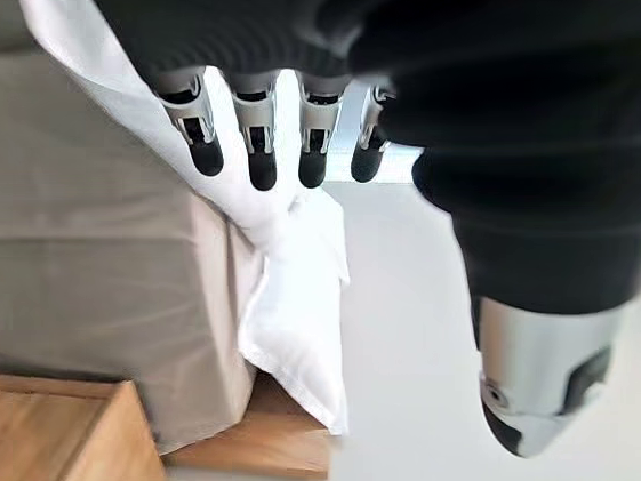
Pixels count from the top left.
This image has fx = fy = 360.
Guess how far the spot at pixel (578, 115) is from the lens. about 2.6 in
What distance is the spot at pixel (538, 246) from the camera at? about 3.7 in
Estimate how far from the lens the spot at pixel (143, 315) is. about 23.2 in
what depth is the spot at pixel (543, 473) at about 29.5 in
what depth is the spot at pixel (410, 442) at about 31.7 in
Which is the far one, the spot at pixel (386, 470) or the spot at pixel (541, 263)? the spot at pixel (386, 470)
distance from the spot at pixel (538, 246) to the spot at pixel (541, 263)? about 0.3 in
